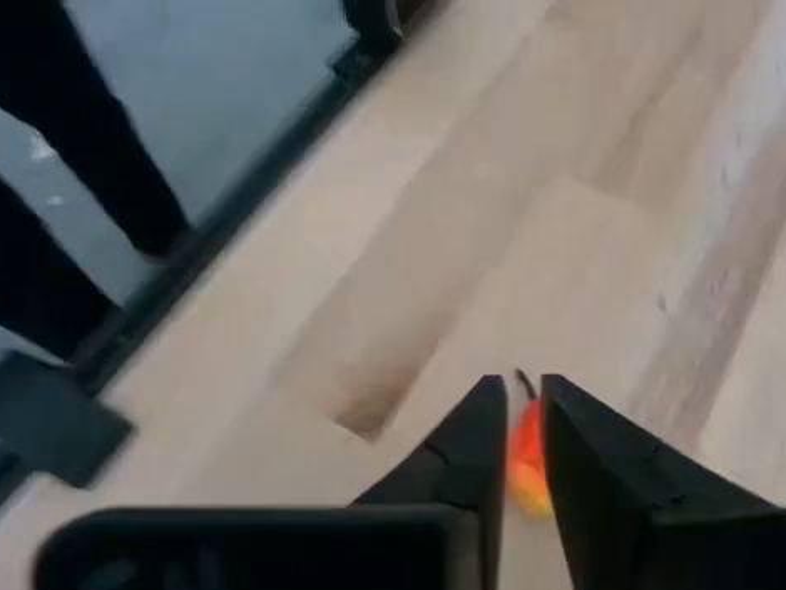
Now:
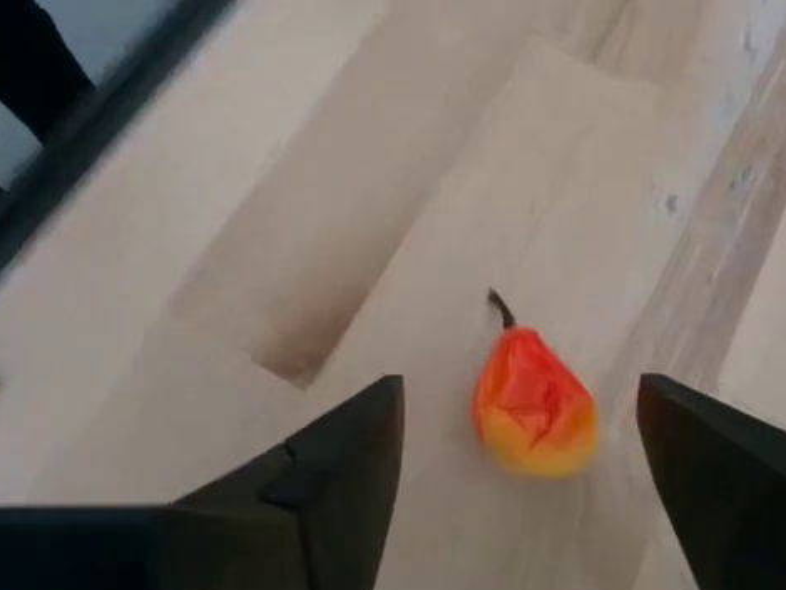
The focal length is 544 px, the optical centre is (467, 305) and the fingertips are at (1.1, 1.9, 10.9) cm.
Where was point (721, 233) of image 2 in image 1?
[702, 328]
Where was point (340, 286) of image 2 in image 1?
[398, 366]
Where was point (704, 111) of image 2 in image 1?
[690, 230]
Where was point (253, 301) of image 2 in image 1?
[333, 375]
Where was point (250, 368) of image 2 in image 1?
[331, 427]
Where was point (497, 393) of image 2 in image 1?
[524, 450]
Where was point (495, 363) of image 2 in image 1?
[523, 427]
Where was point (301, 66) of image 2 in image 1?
[370, 192]
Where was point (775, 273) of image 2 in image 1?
[745, 361]
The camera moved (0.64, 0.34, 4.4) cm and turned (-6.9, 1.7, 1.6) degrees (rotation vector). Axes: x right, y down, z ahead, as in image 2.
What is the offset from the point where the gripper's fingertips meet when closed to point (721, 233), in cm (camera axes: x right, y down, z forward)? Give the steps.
In image 1: (702, 328)
Lens distortion: small
With the camera's turn undone = (702, 328) rotated by (6.9, -1.7, -1.6) degrees = (683, 256)
Shift in x = 683 - 721 = -38 px
Pixels from centre = 683 - 467 = 216 px
Depth = (focal length × move right - pixels from centre × move ahead) / shift = (544 × 0.64 - 216 × 4.4) / (-38) = (348.16 - 950.4) / (-38) = -602.24 / (-38) = 15.8 cm
Right of the camera = (x - centre x) × depth / focal length = (721 - 467) × 15.8 / 544 = 7.4 cm
Down from the camera = (y - centre y) × depth / focal length = (233 - 305) × 15.8 / 544 = -2.1 cm
From the fingertips = (right, down, depth) - fingertips = (7.4, -2.1, 15.8) - (1.1, 1.9, 10.9) = (6.3, -4.0, 4.9) cm
Between the fingers? no
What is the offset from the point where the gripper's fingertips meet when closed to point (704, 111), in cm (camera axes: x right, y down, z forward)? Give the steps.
In image 1: (690, 230)
Lens distortion: small
With the camera's turn undone = (690, 230) rotated by (6.9, -1.7, -1.6) degrees = (674, 157)
Shift in y = 157 - 111 = 46 px
Pixels from centre = 157 - 305 = -148 px
Depth = (focal length × move down - pixels from centre × move ahead) / shift = (544 × 0.34 - (-148) × 4.4) / 46 = (184.96 - (-651.2)) / 46 = 836.16 / 46 = 18.2 cm
Right of the camera = (x - centre x) × depth / focal length = (704 - 467) × 18.2 / 544 = 7.9 cm
Down from the camera = (y - centre y) × depth / focal length = (111 - 305) × 18.2 / 544 = -6.5 cm
From the fingertips = (right, down, depth) - fingertips = (7.9, -6.5, 18.2) - (1.1, 1.9, 10.9) = (6.8, -8.4, 7.3) cm
Between the fingers? no
